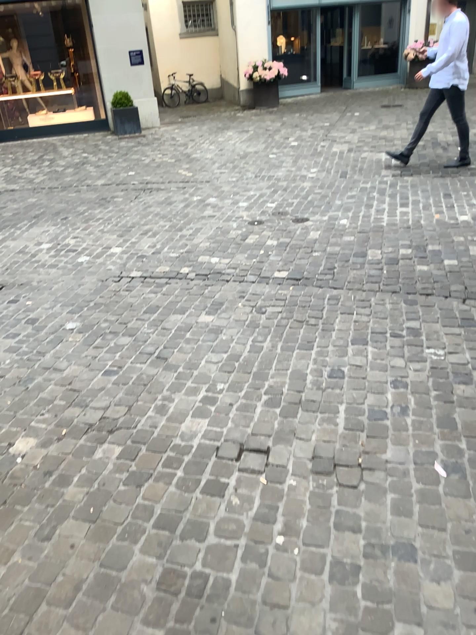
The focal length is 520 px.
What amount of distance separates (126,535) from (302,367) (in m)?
1.30

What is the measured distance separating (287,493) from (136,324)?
1727 mm

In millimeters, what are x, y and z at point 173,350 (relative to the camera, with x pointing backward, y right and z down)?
(-3080, -372, 230)

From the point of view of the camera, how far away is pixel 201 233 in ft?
16.1

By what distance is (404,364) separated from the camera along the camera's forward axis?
276cm

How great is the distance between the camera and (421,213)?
4.85 m

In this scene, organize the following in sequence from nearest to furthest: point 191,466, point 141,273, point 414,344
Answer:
point 191,466
point 414,344
point 141,273

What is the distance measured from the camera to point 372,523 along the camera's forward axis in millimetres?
1863

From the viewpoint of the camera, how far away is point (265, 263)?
13.8ft

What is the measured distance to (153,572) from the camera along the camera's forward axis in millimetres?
1722

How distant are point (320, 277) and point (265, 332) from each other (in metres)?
0.90

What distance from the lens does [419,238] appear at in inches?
173

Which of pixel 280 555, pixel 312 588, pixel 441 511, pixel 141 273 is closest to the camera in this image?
pixel 312 588

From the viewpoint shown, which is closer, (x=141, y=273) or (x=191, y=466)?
(x=191, y=466)

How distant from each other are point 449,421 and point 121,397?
157 cm

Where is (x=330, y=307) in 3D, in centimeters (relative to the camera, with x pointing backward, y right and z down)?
(-344, 61, -2)

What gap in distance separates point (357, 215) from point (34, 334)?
3.07 m

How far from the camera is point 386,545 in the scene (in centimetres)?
178

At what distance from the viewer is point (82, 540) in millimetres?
1863

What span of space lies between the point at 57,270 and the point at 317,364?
2612 mm

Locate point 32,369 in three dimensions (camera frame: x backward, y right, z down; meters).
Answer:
(-2.97, -1.16, 0.33)

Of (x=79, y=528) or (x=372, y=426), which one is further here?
(x=372, y=426)

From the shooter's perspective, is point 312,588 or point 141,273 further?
point 141,273
